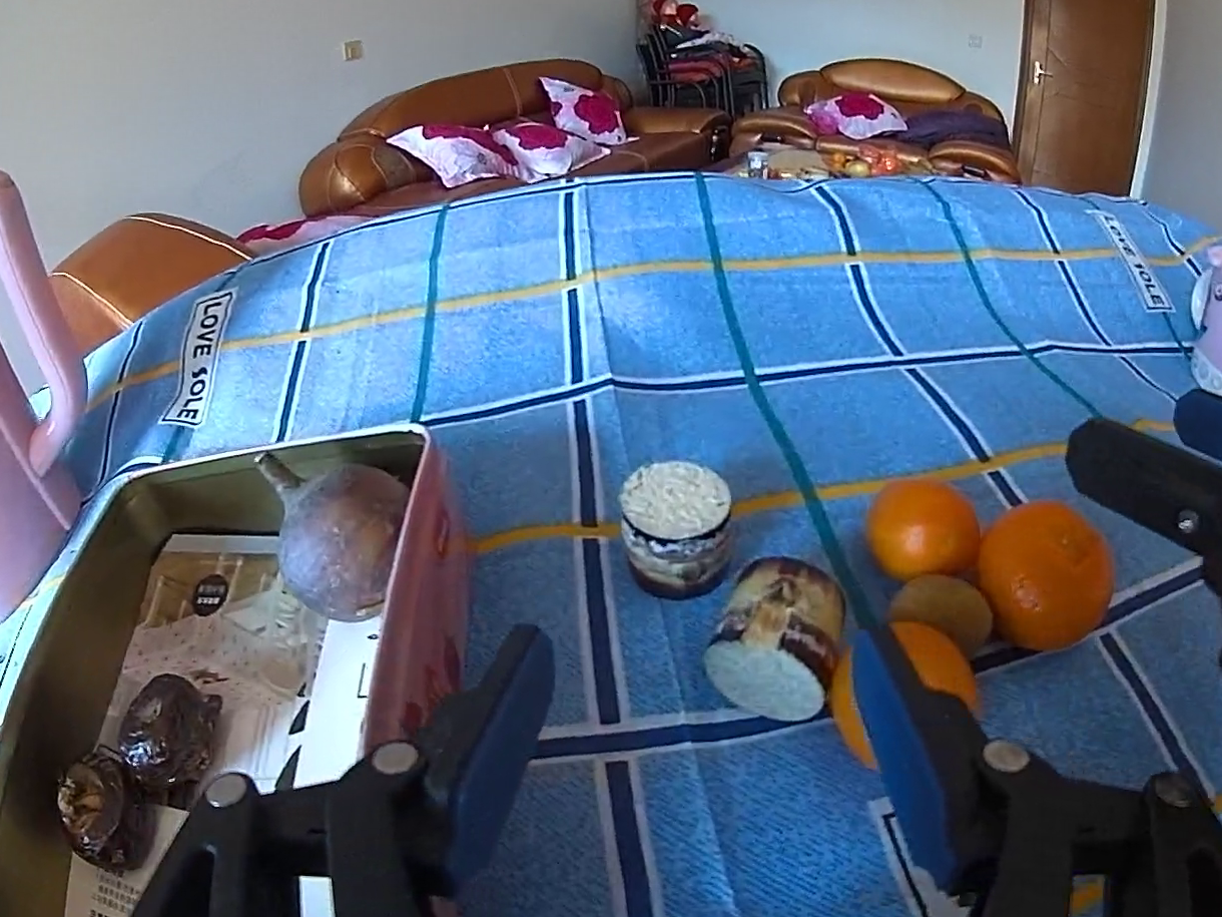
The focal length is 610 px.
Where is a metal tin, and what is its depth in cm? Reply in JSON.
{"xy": [777, 638], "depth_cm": 13.8}
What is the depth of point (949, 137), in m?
2.740
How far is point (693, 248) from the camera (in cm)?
31.6
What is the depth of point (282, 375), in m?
0.270
